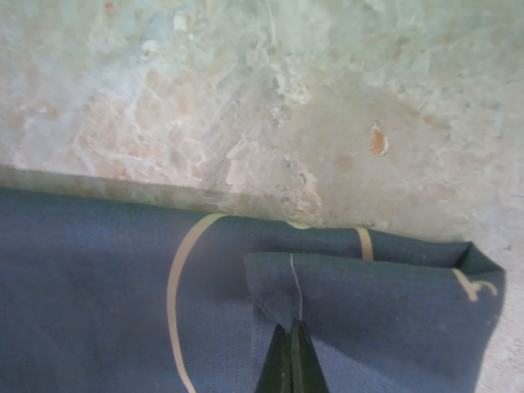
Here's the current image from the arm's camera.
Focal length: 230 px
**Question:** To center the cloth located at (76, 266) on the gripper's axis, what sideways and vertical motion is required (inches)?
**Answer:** Left by 4.1 in, up by 0.5 in.

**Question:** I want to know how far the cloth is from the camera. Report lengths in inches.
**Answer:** 4.2 in.

